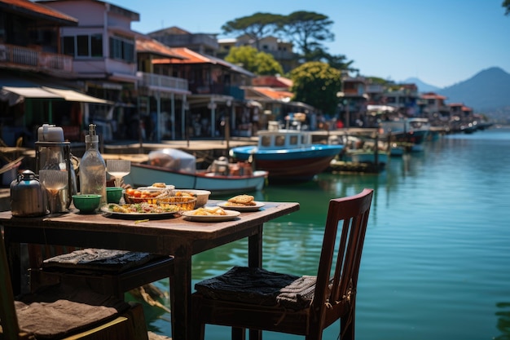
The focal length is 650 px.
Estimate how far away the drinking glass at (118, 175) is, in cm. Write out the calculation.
Edges: (118, 159), (118, 186)
True span: about 17.7 cm
Span in the image = 186 - 159 = 27 px
Distance = focal length * true span / span in the image = 650 * 17.7 / 27 = 426.1 cm
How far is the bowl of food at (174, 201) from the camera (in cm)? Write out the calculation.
Edges: (156, 202), (196, 203)
True span: about 22.3 cm
Span in the image = sqrt((196 - 156)^2 + (203 - 202)^2) = 40 px
Distance = focal length * true span / span in the image = 650 * 22.3 / 40 = 362.4 cm
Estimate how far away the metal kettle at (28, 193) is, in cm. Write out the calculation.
Edges: (28, 169), (28, 216)
True span: about 24.4 cm
Span in the image = 216 - 169 = 47 px
Distance = focal length * true span / span in the image = 650 * 24.4 / 47 = 337.4 cm
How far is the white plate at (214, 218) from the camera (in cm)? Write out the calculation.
Edges: (181, 217), (239, 215)
True span: about 29.6 cm
Span in the image = sqrt((239 - 181)^2 + (217 - 215)^2) = 58 px
Distance = focal length * true span / span in the image = 650 * 29.6 / 58 = 331.7 cm
